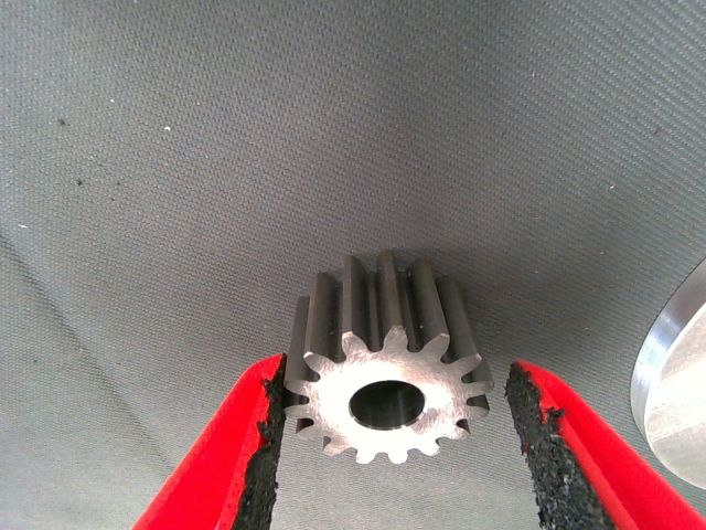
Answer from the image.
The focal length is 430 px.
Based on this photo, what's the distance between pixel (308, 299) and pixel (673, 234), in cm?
8.1 centimetres

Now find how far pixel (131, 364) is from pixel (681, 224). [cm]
13.4 centimetres

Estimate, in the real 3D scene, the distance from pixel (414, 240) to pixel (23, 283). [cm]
8.8 centimetres

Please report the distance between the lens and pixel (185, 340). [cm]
10.7 centimetres

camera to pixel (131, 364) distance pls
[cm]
11.1 centimetres

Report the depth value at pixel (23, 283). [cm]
9.6 centimetres

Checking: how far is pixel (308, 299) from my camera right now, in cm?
9.8 centimetres

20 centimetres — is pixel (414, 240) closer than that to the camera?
Yes

